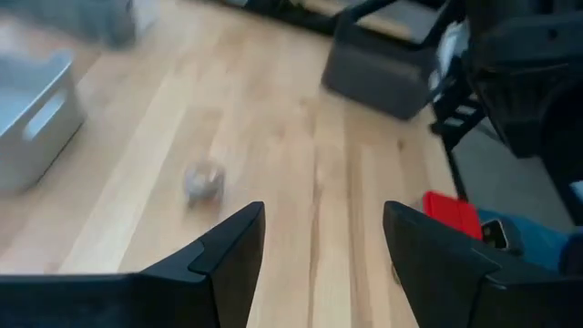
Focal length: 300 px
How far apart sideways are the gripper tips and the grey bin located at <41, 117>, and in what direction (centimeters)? Left by 24.8 cm.
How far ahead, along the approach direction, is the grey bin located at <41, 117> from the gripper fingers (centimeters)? Around 17.6 cm.
